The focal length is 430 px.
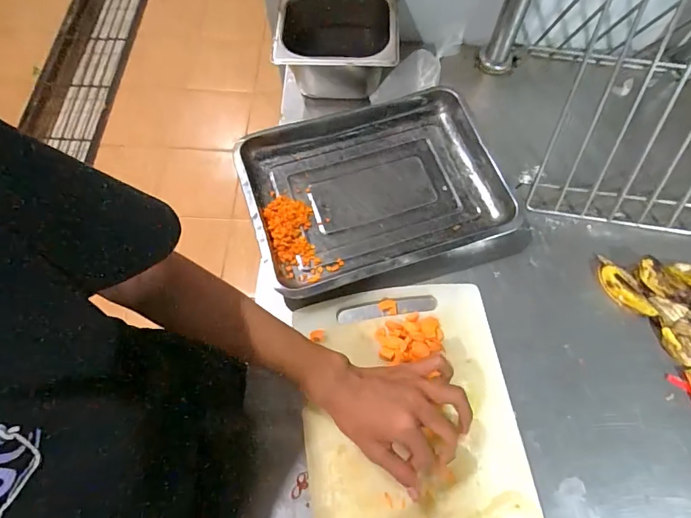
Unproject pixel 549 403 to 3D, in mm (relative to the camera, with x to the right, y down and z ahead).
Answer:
(246, 174, 511)

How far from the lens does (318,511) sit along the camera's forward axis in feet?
1.50

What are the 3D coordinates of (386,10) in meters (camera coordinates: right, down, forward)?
(0.062, -0.374, 0.643)

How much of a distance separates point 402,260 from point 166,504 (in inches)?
14.23

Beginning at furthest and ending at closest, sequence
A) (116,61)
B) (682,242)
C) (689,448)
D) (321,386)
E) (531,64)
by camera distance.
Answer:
(116,61)
(531,64)
(682,242)
(689,448)
(321,386)

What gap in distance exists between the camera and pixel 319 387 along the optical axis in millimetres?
435

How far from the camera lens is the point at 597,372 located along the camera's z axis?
1.703ft

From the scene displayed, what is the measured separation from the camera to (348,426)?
1.396ft

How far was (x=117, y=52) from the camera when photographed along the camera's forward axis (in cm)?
190.5

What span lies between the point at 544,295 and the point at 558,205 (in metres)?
0.13

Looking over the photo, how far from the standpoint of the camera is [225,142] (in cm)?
164.1

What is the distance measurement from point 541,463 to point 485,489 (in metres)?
0.08

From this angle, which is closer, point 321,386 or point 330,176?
point 321,386

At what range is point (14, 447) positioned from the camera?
0.20m

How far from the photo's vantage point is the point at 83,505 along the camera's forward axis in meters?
0.38

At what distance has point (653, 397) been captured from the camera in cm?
50.4

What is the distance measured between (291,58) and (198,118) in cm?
121.9

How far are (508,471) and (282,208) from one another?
42.4cm

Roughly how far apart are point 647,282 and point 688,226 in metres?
0.11

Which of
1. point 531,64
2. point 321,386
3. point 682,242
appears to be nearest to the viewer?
point 321,386

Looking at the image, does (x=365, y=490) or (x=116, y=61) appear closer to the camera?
(x=365, y=490)

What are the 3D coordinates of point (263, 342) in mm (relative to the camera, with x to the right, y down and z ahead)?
(-84, 85, 433)

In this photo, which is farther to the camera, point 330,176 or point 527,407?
point 330,176
